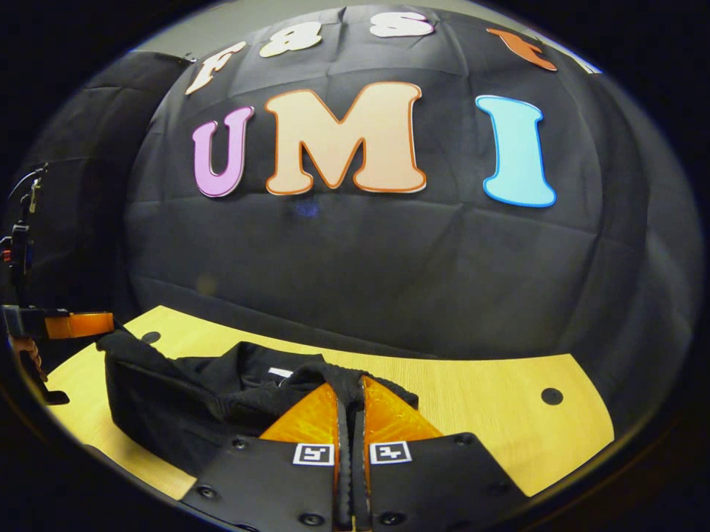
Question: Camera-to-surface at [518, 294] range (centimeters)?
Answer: 41.9

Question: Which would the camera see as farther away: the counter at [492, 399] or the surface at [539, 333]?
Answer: surface at [539, 333]

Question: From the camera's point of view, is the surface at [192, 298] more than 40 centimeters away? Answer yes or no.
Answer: Yes

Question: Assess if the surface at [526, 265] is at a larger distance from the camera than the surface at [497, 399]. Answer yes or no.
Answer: Yes

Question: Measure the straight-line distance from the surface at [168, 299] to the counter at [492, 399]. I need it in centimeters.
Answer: 99.2

